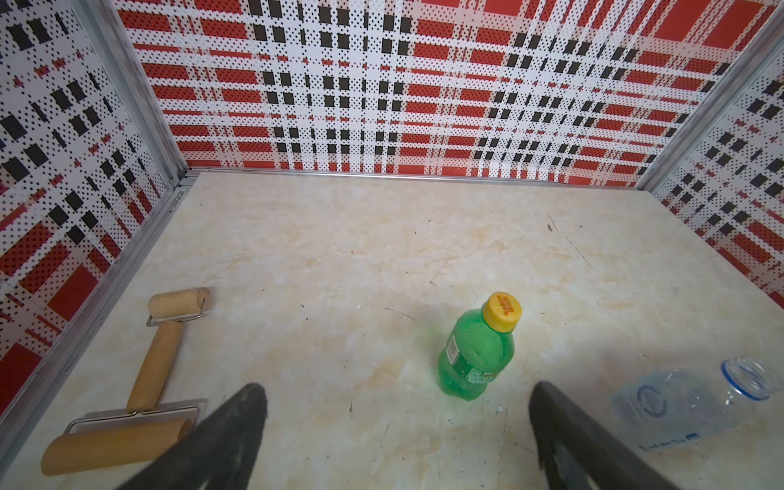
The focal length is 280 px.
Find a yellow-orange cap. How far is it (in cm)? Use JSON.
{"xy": [502, 311], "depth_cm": 23.5}
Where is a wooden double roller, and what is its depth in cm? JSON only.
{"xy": [145, 381], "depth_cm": 28.9}
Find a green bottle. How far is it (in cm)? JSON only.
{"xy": [476, 357], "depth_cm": 26.2}
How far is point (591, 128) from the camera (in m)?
0.67
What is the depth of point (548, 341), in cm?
40.1
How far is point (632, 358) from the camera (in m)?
0.40
